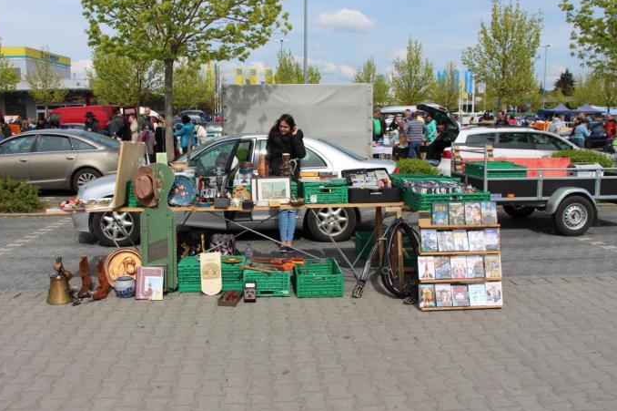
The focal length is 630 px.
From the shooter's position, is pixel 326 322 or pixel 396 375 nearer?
pixel 396 375

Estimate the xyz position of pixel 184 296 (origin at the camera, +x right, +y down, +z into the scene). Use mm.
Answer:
(-1344, 985, 6790)

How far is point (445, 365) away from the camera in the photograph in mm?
5040

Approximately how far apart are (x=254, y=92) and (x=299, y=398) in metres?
12.1

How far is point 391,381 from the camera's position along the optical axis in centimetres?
474

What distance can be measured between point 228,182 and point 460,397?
5083mm

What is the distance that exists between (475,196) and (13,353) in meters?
4.57

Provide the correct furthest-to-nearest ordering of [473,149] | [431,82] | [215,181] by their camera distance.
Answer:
[431,82], [473,149], [215,181]

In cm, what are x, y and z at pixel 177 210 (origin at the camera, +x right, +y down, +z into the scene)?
(-141, 6, 679)

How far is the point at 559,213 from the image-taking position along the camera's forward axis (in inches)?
402

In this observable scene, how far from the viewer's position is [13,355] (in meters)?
5.20

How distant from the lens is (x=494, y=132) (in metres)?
15.9

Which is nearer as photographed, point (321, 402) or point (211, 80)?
point (321, 402)

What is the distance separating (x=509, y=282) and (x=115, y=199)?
15.1 feet

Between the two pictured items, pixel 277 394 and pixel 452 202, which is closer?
pixel 277 394

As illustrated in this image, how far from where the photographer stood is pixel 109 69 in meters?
34.6

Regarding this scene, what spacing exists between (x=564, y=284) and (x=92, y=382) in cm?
534

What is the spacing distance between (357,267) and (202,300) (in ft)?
7.48

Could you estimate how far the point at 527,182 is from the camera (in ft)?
33.3

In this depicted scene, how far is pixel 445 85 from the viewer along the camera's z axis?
195ft

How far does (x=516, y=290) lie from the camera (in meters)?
7.14

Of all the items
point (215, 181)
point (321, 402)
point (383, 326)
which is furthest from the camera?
point (215, 181)

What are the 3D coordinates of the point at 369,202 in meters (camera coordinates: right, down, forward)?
(0.66, -0.03, 6.84)
